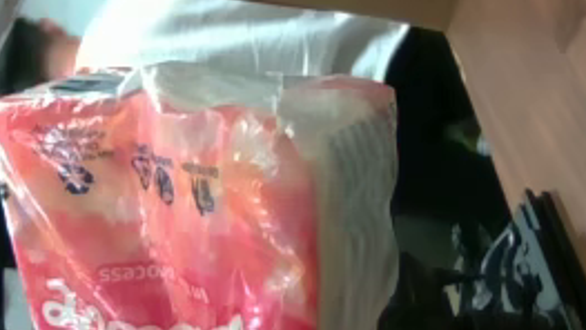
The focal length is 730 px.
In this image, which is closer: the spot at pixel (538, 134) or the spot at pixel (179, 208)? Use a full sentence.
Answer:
Comparing the spot at pixel (538, 134) with the spot at pixel (179, 208), the nearer to the camera is the spot at pixel (179, 208).
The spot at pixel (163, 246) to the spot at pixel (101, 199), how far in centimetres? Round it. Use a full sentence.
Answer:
A string stretched from the spot at pixel (163, 246) to the spot at pixel (101, 199) would measure 1 centimetre.
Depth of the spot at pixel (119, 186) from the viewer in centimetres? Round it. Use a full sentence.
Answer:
The depth of the spot at pixel (119, 186) is 9 centimetres.
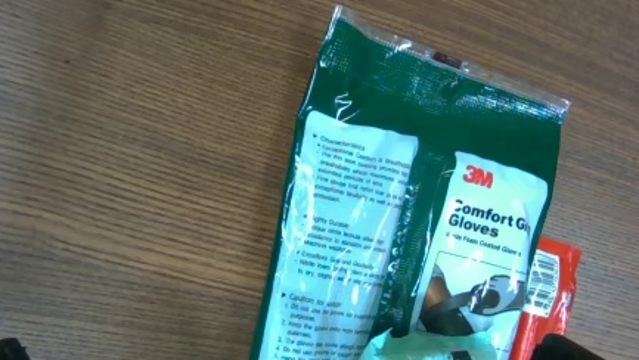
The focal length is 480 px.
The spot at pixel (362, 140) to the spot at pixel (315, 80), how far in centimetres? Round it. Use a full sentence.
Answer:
A string stretched from the spot at pixel (362, 140) to the spot at pixel (315, 80) would measure 3 centimetres.
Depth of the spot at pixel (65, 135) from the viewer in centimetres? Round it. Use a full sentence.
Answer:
The depth of the spot at pixel (65, 135) is 18 centimetres.
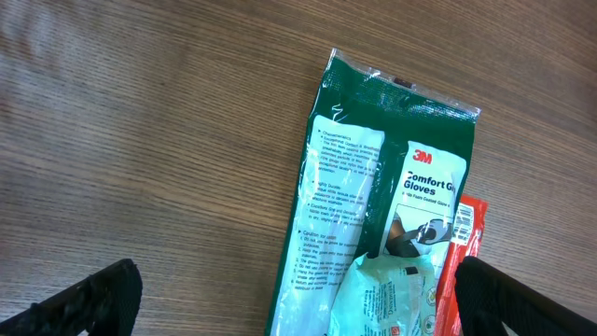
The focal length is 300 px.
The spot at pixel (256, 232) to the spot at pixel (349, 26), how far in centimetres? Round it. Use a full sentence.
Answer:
A string stretched from the spot at pixel (256, 232) to the spot at pixel (349, 26) would measure 16 centimetres.
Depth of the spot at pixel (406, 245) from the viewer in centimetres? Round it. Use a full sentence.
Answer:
The depth of the spot at pixel (406, 245) is 22 centimetres.
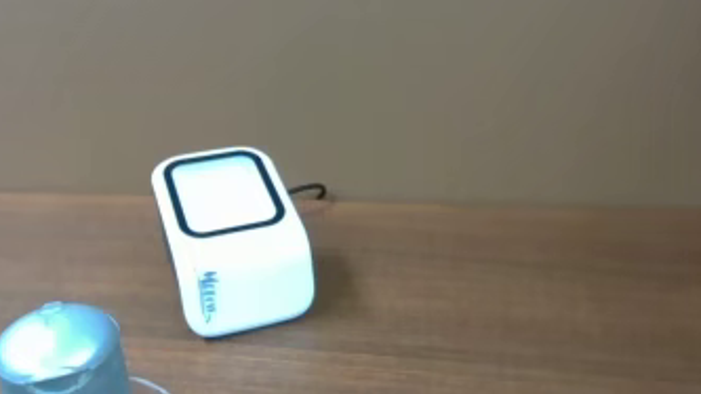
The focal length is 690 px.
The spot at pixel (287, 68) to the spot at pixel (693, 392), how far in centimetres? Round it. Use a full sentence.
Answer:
A string stretched from the spot at pixel (287, 68) to the spot at pixel (693, 392) would measure 40 centimetres.
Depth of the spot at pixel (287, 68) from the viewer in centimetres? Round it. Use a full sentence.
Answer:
The depth of the spot at pixel (287, 68) is 60 centimetres.
